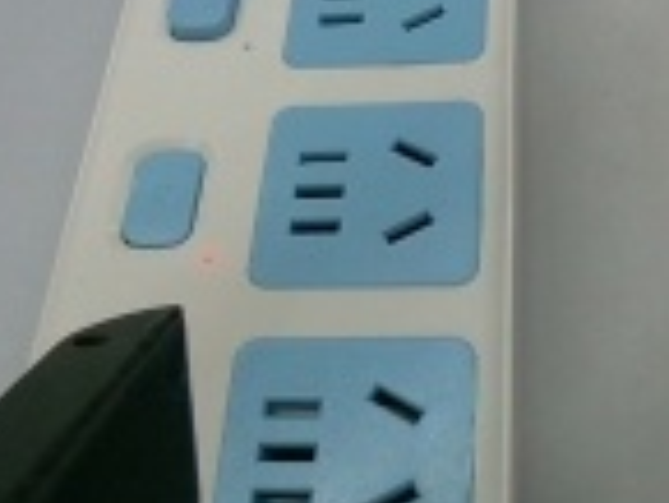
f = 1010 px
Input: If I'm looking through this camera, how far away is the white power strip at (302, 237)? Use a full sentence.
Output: The image puts the white power strip at (302, 237) at a depth of 155 mm.
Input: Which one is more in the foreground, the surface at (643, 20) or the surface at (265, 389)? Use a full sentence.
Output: Of the surface at (643, 20) and the surface at (265, 389), the shallower in depth is the surface at (265, 389).
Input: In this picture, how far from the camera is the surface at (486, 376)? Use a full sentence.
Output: The distance between the camera and the surface at (486, 376) comes out to 139 mm.
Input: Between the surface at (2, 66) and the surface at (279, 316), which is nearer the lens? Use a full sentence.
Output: Of the surface at (279, 316) and the surface at (2, 66), nearest the camera position is the surface at (279, 316).
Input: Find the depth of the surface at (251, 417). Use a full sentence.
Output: From the viewpoint of this photo, the surface at (251, 417) is 142 mm away.
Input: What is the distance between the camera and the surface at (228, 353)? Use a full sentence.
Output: The surface at (228, 353) sits 147 mm from the camera.
